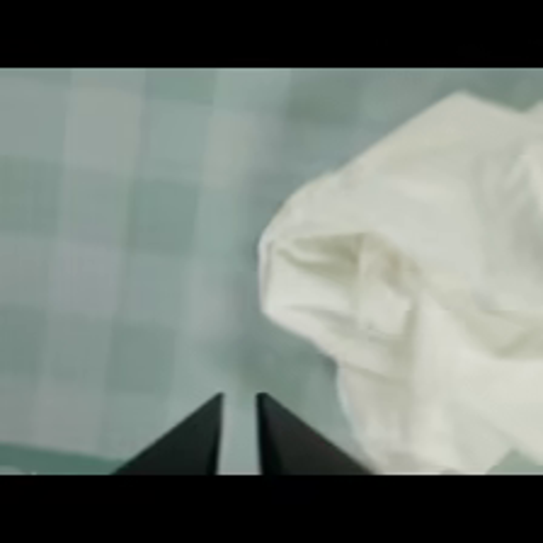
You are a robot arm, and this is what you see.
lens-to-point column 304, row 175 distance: 31.6 centimetres
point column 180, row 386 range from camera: 33.7 centimetres
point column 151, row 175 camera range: 31.8 centimetres
